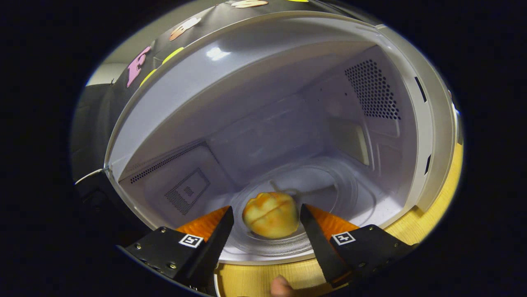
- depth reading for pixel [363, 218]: 10 cm
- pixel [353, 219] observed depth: 11 cm
